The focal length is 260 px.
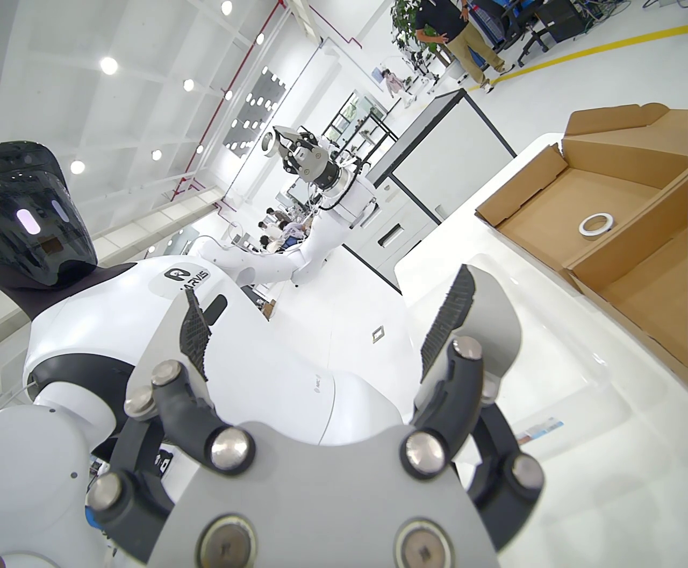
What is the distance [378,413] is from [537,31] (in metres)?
4.760

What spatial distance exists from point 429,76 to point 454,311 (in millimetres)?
5905

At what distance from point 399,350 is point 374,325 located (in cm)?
51.2

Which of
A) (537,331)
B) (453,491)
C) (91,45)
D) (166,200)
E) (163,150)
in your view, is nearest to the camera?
(453,491)

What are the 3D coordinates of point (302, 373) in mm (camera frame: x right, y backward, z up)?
(-47, -470, -173)

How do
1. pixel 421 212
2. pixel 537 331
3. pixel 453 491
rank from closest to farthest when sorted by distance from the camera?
pixel 453 491, pixel 537 331, pixel 421 212

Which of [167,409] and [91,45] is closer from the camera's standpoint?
[167,409]

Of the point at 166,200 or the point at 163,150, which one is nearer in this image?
the point at 163,150

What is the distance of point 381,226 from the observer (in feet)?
3.581

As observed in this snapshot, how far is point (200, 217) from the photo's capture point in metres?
5.672

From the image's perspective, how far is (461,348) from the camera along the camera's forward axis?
7.0cm

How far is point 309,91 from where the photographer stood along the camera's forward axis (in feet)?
17.404

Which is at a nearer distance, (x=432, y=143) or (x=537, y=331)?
(x=537, y=331)

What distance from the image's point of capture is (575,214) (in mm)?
450

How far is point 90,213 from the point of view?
4334 mm

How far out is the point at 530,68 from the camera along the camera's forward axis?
269.0cm

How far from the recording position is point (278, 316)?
15.062ft

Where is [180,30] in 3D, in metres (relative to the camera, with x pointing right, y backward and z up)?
(-2.139, -3.554, 3.658)

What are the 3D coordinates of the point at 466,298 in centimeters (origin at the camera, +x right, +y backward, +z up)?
(4.5, -8.2, -0.7)

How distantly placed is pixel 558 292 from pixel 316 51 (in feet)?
21.461

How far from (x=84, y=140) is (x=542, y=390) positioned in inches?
210.86

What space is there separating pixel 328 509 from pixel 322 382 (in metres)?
0.459

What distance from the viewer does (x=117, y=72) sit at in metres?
3.260
